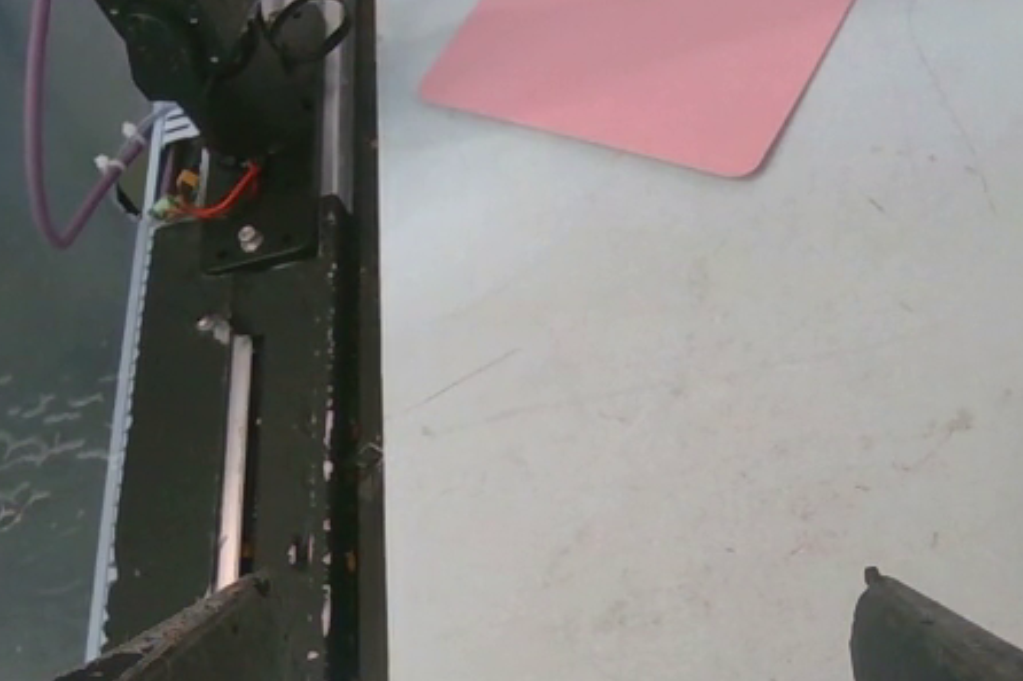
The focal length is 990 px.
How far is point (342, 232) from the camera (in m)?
0.56
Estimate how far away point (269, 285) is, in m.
0.55
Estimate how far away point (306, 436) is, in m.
0.50
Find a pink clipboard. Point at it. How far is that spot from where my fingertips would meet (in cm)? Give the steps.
Where the fingertips would meet: pixel (566, 596), depth ≈ 14.9 cm
Pink clipboard: pixel (638, 42), depth ≈ 56.1 cm
Forward = object depth − fingertip depth = 56.1 − 14.9 = 41.2 cm
Right of the fingertips ≈ 3.7 cm
Down from the fingertips ≈ -26.8 cm
Total distance = √(forward² + right² + down²) = √(41.2² + 3.7² + (-26.8)²) = 49.3 cm
